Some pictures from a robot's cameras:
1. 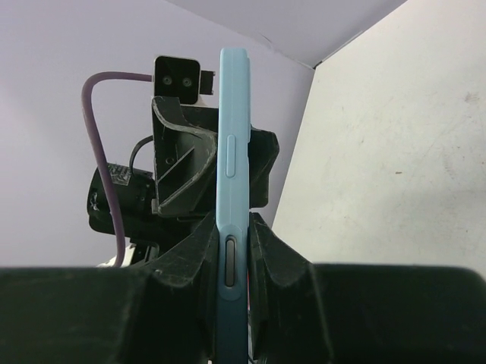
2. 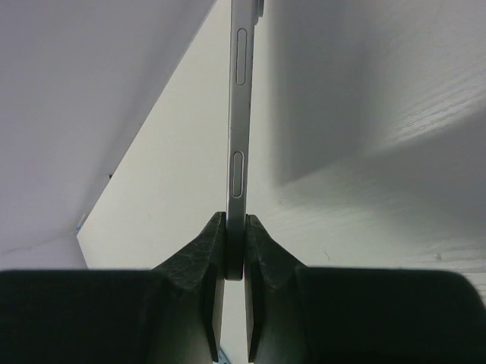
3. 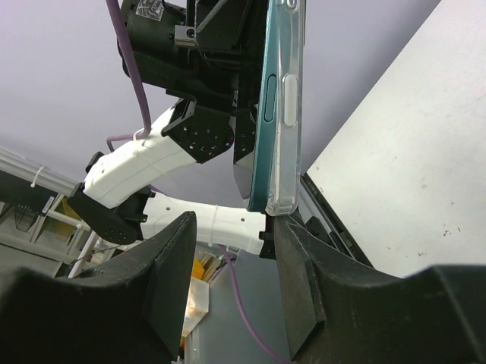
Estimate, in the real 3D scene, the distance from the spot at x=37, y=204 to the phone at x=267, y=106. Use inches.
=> About 34.4 inches
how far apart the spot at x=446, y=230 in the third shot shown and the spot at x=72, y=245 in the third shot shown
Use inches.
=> About 129.7 inches
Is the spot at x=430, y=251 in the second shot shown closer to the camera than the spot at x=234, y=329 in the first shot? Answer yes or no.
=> No
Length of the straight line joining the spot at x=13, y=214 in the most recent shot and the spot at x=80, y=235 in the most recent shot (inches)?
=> About 24.2 inches
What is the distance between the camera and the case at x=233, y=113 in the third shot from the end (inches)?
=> About 4.9 inches
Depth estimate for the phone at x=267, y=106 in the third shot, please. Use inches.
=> About 4.4 inches
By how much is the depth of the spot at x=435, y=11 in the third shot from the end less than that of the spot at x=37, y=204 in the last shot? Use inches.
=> 11.9 inches
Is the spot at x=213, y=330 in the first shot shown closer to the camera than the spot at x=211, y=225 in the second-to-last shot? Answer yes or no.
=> Yes
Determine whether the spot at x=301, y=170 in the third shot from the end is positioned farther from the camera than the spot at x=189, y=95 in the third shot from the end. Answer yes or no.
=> Yes
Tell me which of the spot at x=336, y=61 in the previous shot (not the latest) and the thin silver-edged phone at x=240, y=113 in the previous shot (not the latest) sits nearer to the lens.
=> The thin silver-edged phone at x=240, y=113 in the previous shot (not the latest)
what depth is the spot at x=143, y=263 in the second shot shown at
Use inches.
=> About 18.0 inches
